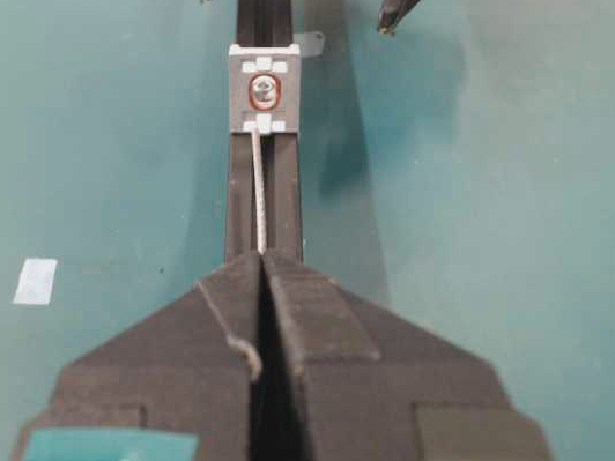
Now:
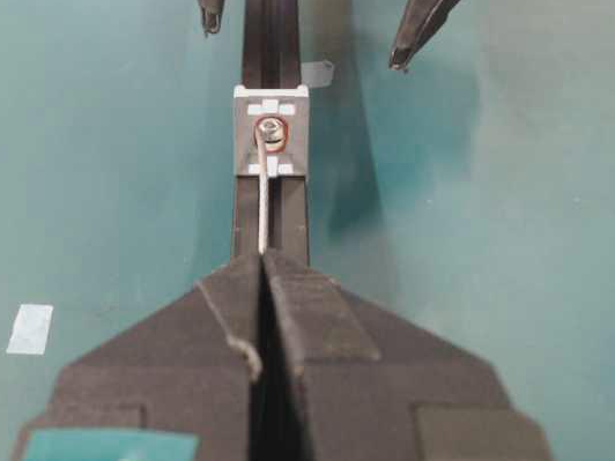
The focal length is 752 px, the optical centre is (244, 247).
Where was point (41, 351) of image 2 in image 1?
[46, 302]
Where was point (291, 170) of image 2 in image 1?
[284, 127]
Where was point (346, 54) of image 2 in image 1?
[337, 25]
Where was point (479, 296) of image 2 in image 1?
[463, 249]
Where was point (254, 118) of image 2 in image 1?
[249, 75]
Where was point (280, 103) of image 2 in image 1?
[273, 61]
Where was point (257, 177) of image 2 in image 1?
[250, 134]
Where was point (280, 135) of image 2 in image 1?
[273, 94]
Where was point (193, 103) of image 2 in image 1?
[189, 71]
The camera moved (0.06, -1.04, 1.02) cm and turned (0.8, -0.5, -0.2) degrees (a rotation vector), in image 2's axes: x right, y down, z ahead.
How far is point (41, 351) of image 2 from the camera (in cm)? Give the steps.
Same point in image 1: (46, 302)
Lens distortion: small
Corrected for the turn = (46, 302) rotated by (-0.8, 0.5, 0.2) degrees = (53, 312)
Parallax in y = 312 - 351 = -39 px
Pixels from centre = 312 - 247 = 65 px
Depth = (focal length · move down - pixels from centre · move ahead) / parallax = (752 · (-1.04) - 65 · 1.02) / (-39) = (-782.08 - 66.3) / (-39) = -848.38 / (-39) = 21.8 cm
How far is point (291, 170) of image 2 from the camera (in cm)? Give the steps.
Same point in image 1: (284, 127)
Lens distortion: small
Corrected for the turn = (284, 127) rotated by (-0.8, 0.5, 0.2) degrees = (291, 138)
Parallax in y = 138 - 170 = -32 px
Pixels from centre = 138 - 247 = -109 px
Depth = (focal length · move down - pixels from centre · move ahead) / parallax = (752 · (-1.04) - (-109) · 1.02) / (-32) = (-782.08 - (-111.18)) / (-32) = -670.9 / (-32) = 21.0 cm
